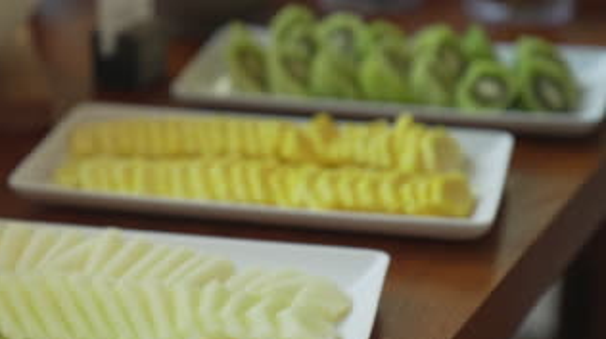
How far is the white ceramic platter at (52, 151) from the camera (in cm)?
143.1
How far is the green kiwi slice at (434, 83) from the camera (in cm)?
163.2
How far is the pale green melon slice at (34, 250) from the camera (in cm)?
132.9
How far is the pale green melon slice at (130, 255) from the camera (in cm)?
130.7
